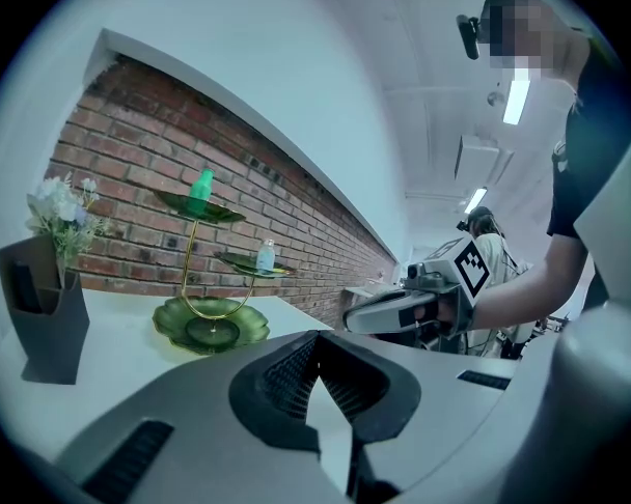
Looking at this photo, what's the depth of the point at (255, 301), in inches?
around 22.8 inches
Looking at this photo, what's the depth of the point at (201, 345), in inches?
around 9.1 inches
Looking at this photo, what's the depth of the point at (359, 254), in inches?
around 71.1 inches
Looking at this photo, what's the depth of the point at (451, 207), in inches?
around 119.1 inches
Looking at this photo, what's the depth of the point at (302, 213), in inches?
around 36.6 inches
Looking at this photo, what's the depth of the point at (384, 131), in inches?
around 58.1 inches
